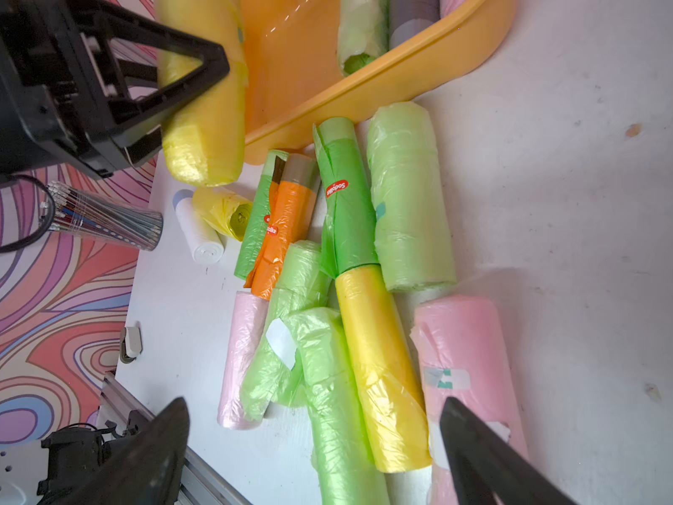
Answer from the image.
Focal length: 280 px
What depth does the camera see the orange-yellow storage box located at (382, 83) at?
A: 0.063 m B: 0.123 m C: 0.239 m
C
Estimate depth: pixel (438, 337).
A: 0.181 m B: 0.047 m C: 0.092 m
A
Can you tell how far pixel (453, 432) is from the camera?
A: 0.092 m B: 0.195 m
A
